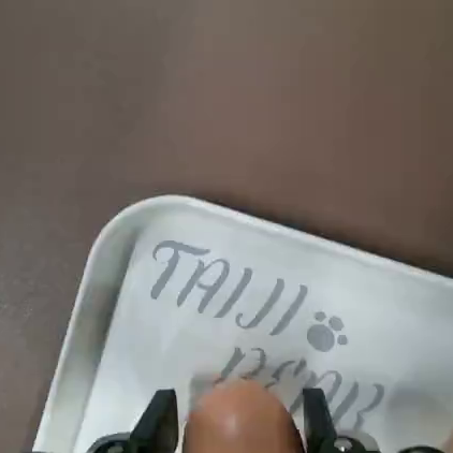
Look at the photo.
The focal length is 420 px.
The end effector points straight at the tray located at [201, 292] after shifting 0.7 in to the left and 1.6 in up.
The gap between the jaw tips and the egg located at [244, 451] is about 1.1 in.
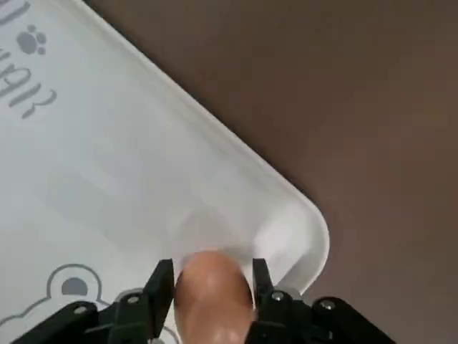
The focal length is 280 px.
The gap between the jaw tips and the egg located at [213, 301] is about 1.1 in.
